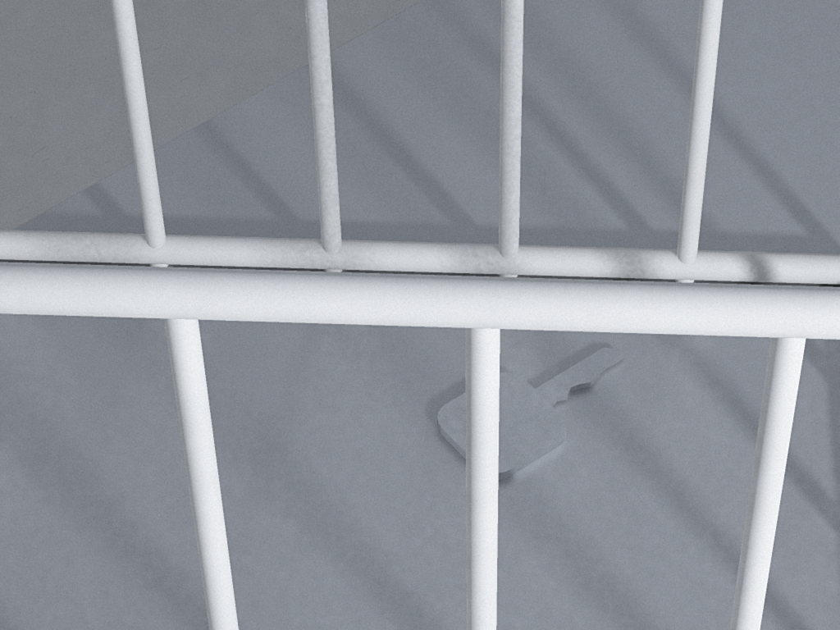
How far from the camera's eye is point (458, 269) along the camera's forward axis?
0.643 metres

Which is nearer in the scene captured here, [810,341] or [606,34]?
[810,341]

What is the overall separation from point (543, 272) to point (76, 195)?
0.134 meters

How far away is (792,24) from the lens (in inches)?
28.09

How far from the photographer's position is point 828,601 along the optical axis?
577 mm

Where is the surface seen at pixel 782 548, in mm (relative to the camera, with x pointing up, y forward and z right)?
(-57, 587, 89)

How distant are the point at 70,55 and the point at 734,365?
1331 millimetres

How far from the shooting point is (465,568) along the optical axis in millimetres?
585

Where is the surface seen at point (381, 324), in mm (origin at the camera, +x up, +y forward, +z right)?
(-1, 370, -6)

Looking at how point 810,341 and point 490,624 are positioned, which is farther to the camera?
point 810,341

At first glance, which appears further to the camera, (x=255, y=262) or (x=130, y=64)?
(x=255, y=262)

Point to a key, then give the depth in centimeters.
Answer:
(527,413), 61.3 centimeters

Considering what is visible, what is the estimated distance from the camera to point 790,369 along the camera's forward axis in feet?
1.229

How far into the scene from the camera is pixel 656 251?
641mm

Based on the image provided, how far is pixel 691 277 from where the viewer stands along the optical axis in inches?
25.23

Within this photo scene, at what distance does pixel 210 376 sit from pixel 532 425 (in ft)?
0.281

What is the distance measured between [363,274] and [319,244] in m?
0.275

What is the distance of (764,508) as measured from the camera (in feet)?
1.318
